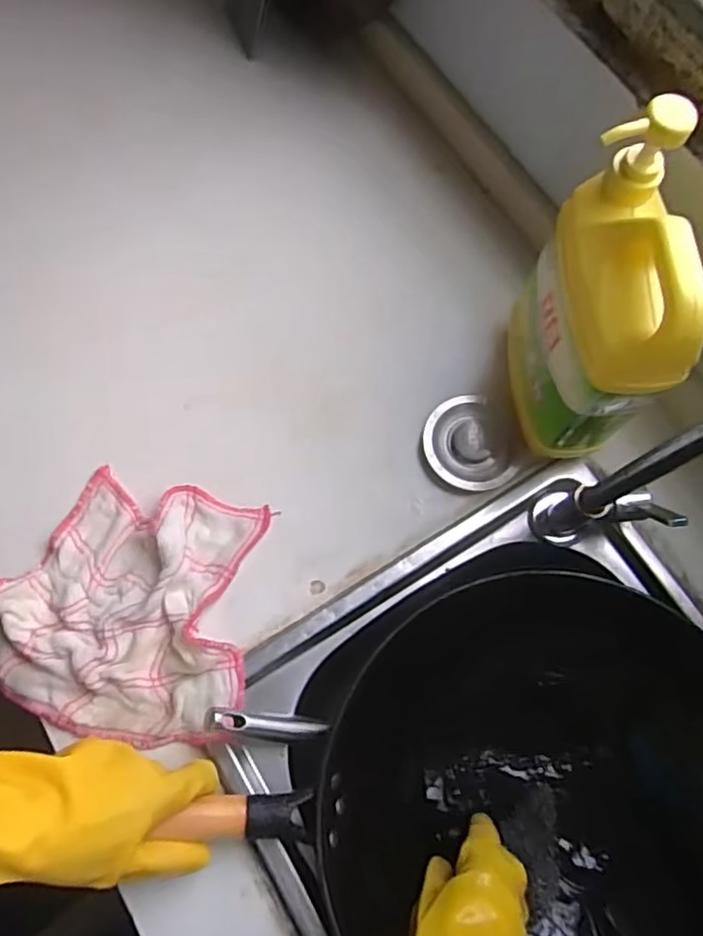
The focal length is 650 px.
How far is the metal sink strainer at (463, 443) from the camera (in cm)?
55.4
